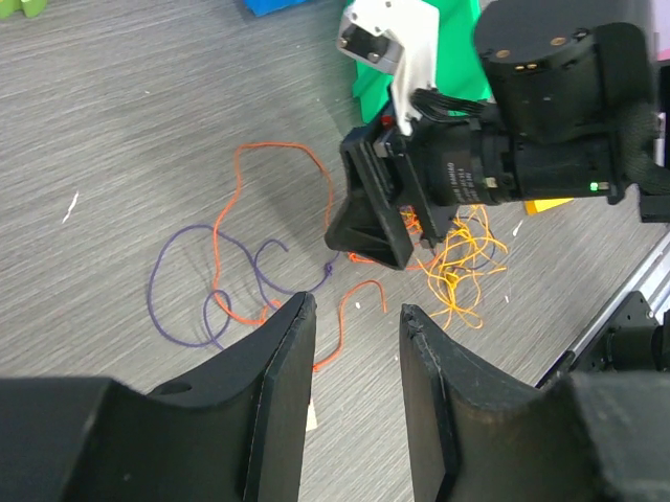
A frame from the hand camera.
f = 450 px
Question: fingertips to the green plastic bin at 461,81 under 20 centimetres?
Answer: no

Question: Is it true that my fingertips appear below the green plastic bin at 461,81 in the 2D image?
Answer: yes

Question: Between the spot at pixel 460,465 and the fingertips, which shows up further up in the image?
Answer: the fingertips

